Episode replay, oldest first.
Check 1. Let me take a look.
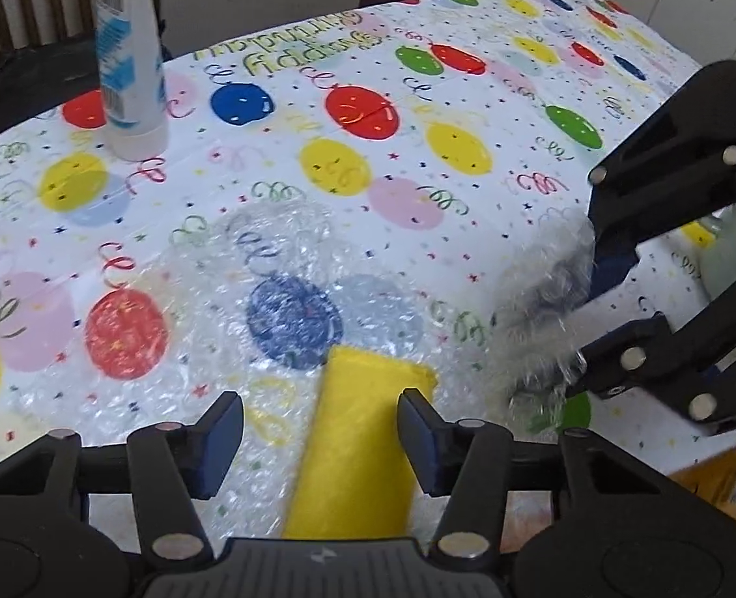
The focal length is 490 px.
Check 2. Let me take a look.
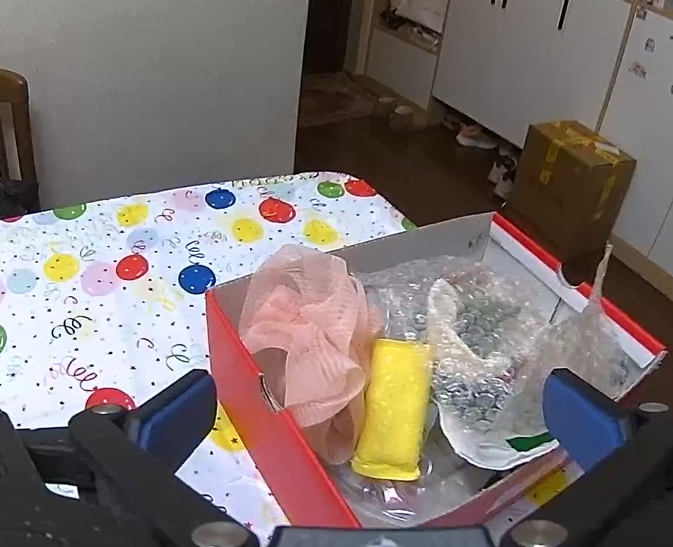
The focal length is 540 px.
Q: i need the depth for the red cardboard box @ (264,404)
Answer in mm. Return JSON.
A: {"estimate_mm": 319}
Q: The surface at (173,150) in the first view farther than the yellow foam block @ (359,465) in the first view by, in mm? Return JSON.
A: {"estimate_mm": 84}
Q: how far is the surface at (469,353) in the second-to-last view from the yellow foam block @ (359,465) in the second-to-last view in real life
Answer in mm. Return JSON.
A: {"estimate_mm": 79}
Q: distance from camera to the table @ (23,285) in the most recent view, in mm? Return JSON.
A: {"estimate_mm": 494}
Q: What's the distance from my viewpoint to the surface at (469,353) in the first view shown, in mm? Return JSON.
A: {"estimate_mm": 212}
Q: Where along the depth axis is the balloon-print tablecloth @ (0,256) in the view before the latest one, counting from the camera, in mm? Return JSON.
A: {"estimate_mm": 184}
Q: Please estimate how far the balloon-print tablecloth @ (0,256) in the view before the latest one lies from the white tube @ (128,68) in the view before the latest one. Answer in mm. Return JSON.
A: {"estimate_mm": 109}
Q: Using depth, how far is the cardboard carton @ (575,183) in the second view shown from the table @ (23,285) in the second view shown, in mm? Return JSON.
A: {"estimate_mm": 1751}
